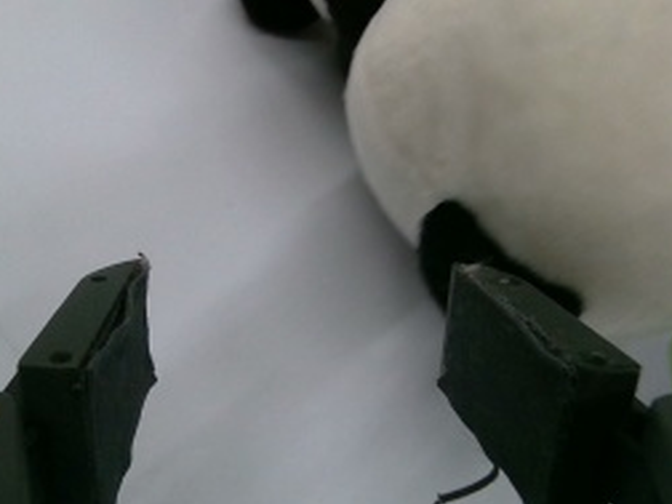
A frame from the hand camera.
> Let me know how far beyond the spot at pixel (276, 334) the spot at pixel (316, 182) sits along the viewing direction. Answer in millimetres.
~41 millimetres
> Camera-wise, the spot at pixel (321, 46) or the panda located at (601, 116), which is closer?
The panda located at (601, 116)
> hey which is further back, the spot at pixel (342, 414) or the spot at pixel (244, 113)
The spot at pixel (244, 113)
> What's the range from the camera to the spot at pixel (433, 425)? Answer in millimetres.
~175 millimetres
